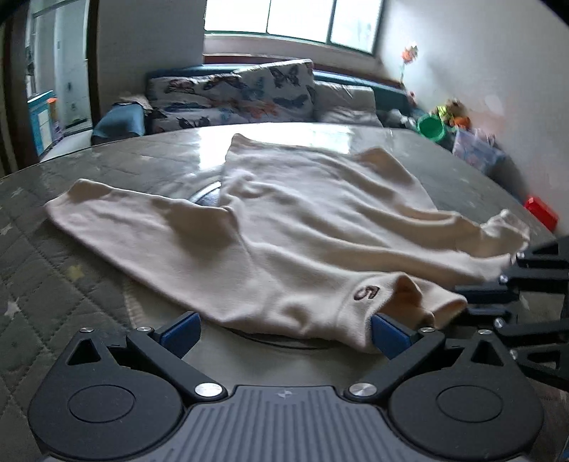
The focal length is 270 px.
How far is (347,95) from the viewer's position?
1.758 meters

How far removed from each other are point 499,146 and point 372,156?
2104 mm

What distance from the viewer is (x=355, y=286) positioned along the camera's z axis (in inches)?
7.16

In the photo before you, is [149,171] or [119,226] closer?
[119,226]

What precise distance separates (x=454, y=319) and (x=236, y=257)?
0.177 m

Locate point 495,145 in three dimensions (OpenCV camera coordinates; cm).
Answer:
(171.8, -88.2, 154.4)

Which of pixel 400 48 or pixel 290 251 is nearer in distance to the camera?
pixel 290 251

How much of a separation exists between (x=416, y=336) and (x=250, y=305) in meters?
0.104

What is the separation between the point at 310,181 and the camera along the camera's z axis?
0.314m

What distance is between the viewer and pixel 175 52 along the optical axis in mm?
1296

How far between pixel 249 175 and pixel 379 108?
2264 mm

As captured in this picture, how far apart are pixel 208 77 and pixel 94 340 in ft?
5.818

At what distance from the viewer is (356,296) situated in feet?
0.559

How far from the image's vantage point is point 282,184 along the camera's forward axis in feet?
0.994

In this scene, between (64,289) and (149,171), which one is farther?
(149,171)

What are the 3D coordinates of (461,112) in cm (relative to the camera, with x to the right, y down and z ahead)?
(157.0, -125.4, 175.8)

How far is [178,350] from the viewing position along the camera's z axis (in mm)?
111

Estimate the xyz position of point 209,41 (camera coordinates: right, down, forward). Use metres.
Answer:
(-0.671, -1.850, 1.713)

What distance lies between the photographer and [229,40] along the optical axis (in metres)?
1.772

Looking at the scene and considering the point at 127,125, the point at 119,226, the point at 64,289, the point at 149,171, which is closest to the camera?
the point at 64,289

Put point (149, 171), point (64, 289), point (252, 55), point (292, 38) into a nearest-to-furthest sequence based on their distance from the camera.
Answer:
point (64, 289) < point (149, 171) < point (252, 55) < point (292, 38)

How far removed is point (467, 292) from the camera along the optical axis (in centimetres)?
16.5

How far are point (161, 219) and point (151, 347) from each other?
6.80 inches
